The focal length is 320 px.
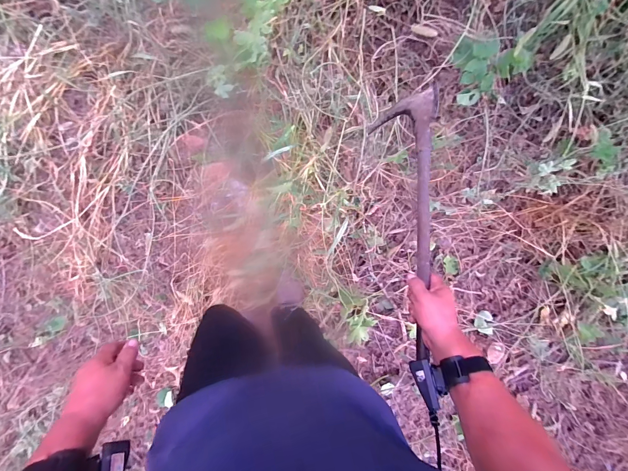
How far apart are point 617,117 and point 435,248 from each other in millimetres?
699

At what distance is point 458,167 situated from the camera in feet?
4.172

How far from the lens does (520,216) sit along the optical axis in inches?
51.71

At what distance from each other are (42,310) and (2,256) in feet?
0.752

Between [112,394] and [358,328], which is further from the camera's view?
[358,328]

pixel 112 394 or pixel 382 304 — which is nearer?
pixel 112 394

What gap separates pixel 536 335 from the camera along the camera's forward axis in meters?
1.356

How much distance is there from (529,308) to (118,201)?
1660 mm

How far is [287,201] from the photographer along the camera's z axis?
3.320 ft

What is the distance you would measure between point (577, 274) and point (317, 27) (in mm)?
1276

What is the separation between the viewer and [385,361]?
4.222 ft

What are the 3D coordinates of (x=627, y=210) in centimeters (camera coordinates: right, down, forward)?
(104.8, -8.2, 107.3)

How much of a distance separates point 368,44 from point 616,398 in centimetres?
177.3

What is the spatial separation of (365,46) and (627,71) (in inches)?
29.66

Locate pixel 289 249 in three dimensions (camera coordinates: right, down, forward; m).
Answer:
(-0.084, 0.048, 1.092)

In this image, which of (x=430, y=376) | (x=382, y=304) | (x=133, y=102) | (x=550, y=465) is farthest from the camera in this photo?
(x=382, y=304)

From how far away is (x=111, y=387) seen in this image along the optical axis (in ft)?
1.370

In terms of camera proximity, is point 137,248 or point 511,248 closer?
point 137,248

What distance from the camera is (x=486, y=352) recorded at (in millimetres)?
1319

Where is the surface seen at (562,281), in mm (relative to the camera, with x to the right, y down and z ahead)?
(973, 179, 1257)

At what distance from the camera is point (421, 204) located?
600 mm

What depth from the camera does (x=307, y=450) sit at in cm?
28.6

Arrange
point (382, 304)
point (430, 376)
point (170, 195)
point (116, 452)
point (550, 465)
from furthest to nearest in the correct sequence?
point (382, 304)
point (170, 195)
point (430, 376)
point (116, 452)
point (550, 465)
